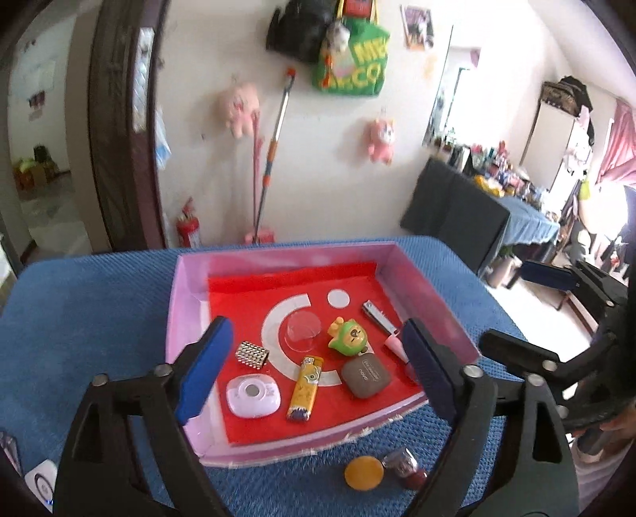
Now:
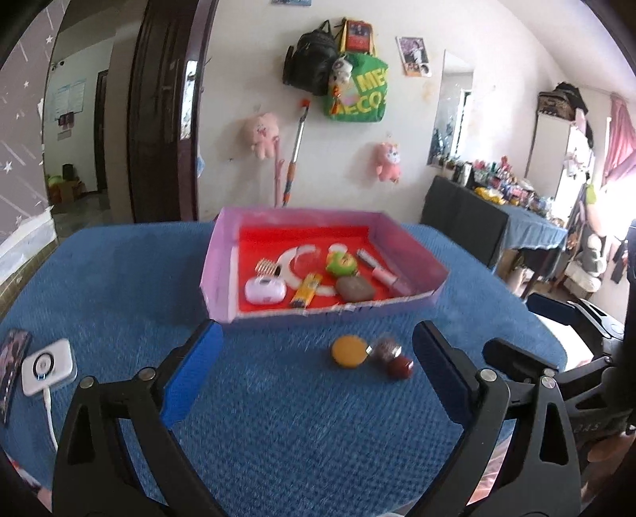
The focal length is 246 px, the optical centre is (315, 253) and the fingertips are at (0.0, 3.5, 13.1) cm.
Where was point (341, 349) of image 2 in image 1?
[355, 476]
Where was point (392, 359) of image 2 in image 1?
[410, 475]
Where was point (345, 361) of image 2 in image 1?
[360, 486]
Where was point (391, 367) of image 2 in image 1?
[409, 480]
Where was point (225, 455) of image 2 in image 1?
out of view
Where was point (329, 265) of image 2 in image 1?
[333, 342]
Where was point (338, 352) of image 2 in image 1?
[351, 478]
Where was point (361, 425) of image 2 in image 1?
out of view
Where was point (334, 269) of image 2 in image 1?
[340, 348]
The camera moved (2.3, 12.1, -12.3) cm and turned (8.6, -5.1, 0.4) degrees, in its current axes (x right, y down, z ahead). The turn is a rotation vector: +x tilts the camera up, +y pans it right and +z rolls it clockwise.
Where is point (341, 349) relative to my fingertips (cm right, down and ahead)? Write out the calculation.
Same point in image 1: (355, 476)
Lens distortion: too large to triangulate
Depth by eye: about 24.0 cm
Right of the camera: about 2.7 cm
Down from the camera: about 9.9 cm
Offset = (right, down, depth) - fingertips = (2.7, 9.9, 24.0) - (0.0, 3.5, 13.1) = (2.7, 6.4, 10.9) cm
Is that point where the fingertips would close? no
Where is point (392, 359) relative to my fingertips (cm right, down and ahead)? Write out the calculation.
Same point in image 1: (410, 475)
Lens distortion: too large to triangulate
Depth by eye: about 23.2 cm
Right of the camera: about 8.1 cm
Down from the camera: about 11.1 cm
Offset = (right, down, depth) - fingertips = (8.1, 11.1, 23.2) - (0.0, 3.5, 13.1) = (8.1, 7.6, 10.1) cm
Is that point where the fingertips would close? no
